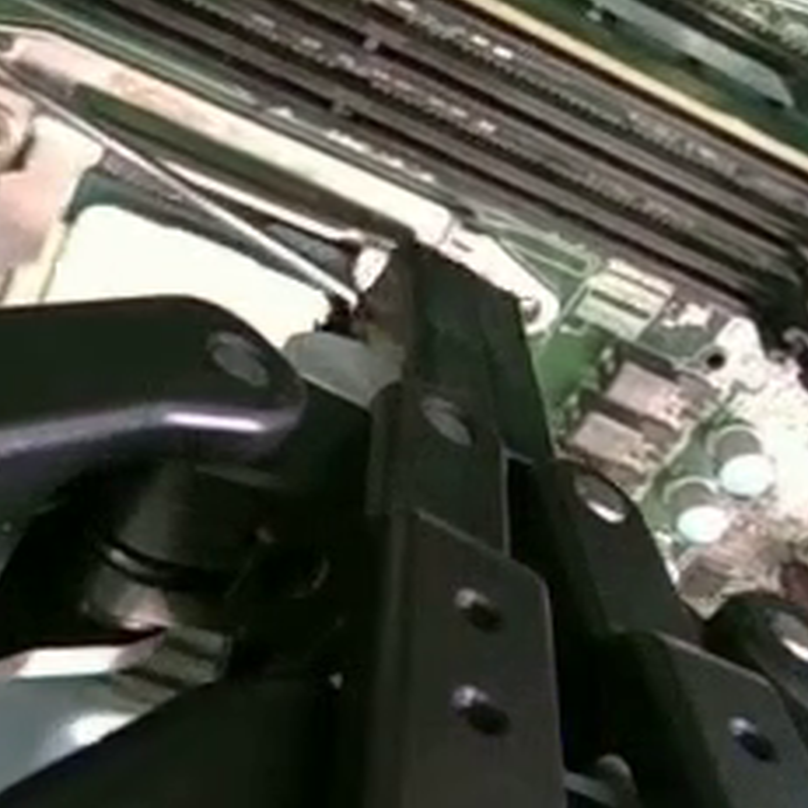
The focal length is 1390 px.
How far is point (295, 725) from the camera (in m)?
0.084
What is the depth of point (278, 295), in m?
0.203
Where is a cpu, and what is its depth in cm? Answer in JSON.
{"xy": [155, 260], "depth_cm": 19.9}
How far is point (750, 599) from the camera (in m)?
0.121
